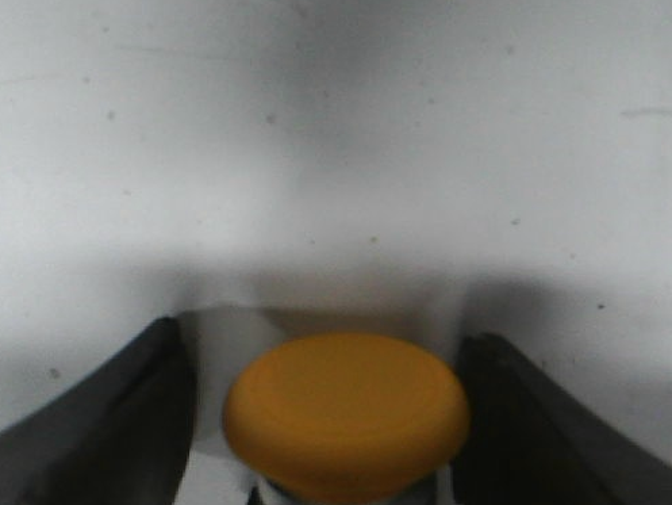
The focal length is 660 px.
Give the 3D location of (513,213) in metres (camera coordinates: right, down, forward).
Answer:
(0.032, -0.007, 0.119)

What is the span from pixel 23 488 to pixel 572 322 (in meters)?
0.10

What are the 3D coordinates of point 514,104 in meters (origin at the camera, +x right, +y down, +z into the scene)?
(0.031, -0.026, 0.114)

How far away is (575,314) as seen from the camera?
12.5 cm

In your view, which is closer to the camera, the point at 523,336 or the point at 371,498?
the point at 371,498

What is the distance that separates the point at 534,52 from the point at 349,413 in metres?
0.07

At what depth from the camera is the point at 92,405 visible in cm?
8.8

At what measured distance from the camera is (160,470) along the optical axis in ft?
0.33

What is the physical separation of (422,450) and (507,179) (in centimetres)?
5.0

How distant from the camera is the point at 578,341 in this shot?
0.13 metres

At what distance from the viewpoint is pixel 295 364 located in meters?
0.11

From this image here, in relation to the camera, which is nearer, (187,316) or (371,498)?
(371,498)

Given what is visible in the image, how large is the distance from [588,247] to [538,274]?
10 mm

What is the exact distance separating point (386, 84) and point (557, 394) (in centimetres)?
5.6

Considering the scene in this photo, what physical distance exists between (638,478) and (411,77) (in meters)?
0.07

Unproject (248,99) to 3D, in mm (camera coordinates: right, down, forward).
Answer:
(-15, -26, 112)

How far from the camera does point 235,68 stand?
111 millimetres

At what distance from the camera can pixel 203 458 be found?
130 millimetres

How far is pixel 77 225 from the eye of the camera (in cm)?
11.7

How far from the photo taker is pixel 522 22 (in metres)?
0.11
